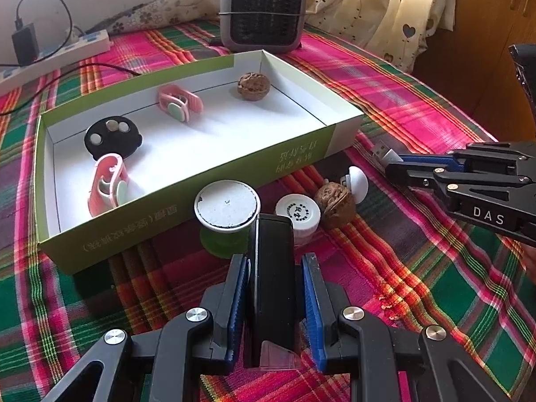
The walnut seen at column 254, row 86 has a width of 3.2 cm.
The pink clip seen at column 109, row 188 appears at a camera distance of 15.3 cm.
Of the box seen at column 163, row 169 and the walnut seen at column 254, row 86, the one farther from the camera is the walnut.
